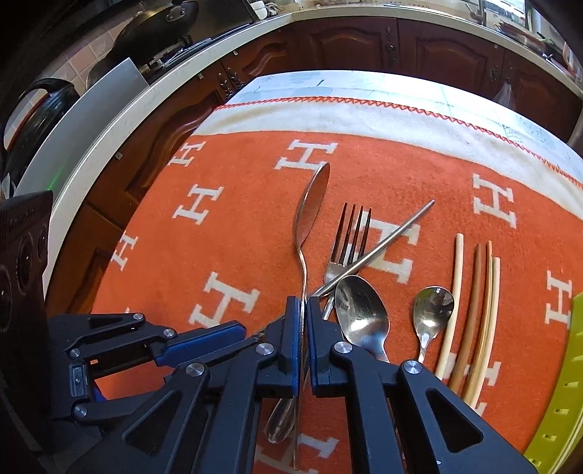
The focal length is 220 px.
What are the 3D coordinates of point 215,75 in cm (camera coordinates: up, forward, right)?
(41.8, 39.5, -21.1)

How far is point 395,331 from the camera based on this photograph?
0.13 m

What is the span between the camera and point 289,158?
0.21m

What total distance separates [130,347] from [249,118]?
30.4cm

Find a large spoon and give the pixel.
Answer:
(359, 314)

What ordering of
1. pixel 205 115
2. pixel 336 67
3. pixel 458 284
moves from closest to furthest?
pixel 458 284 < pixel 205 115 < pixel 336 67

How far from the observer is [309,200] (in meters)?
0.17

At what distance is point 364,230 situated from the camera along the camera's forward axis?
0.530 ft

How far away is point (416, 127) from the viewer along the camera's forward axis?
200 millimetres

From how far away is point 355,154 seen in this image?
19.7 centimetres

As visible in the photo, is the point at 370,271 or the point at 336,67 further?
the point at 336,67

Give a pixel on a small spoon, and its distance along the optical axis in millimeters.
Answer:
[431,310], 120 millimeters

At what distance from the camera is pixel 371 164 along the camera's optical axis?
0.19 meters

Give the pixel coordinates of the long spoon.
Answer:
[313, 204]

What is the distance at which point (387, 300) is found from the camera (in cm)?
13.6

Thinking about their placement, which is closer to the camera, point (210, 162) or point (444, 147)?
point (444, 147)

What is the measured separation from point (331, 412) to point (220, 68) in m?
0.66

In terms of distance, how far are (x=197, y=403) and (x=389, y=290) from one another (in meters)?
0.13

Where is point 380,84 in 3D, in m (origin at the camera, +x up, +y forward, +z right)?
(0.250, 0.262, 0.122)

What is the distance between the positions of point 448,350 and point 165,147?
0.51 meters
